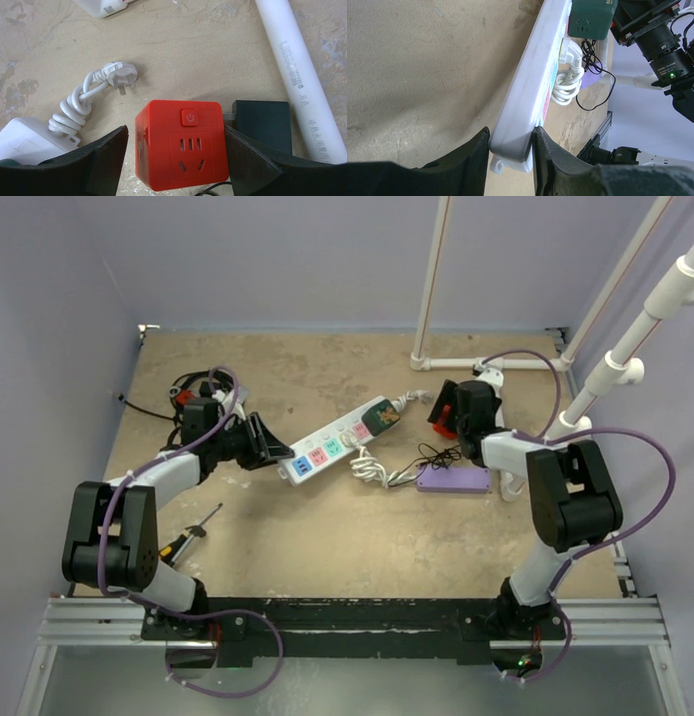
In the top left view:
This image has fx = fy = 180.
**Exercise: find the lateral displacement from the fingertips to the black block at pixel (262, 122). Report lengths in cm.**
7.4cm to the right

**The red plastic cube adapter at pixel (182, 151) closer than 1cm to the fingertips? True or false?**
false

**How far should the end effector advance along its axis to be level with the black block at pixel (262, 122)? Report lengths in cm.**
0.6cm

